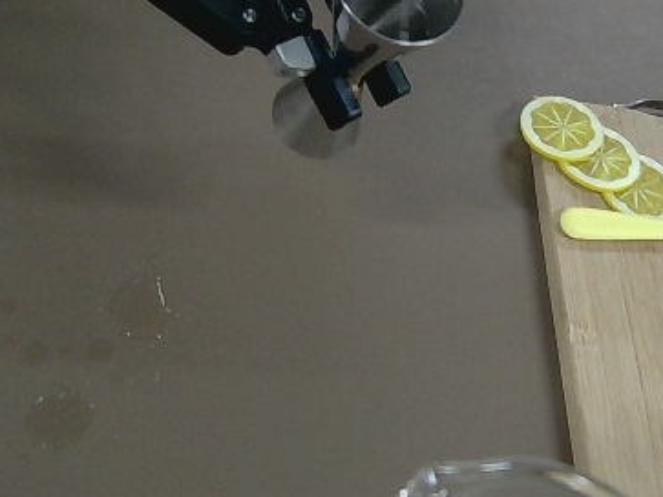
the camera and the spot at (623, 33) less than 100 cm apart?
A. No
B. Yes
B.
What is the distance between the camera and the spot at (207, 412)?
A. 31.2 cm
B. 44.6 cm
B.
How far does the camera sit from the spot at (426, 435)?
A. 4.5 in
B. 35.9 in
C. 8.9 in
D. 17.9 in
D.
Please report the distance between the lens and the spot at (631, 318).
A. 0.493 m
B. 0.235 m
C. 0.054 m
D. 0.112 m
A.
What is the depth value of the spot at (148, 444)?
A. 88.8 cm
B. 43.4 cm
B.
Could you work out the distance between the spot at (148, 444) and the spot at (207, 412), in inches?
1.2 in
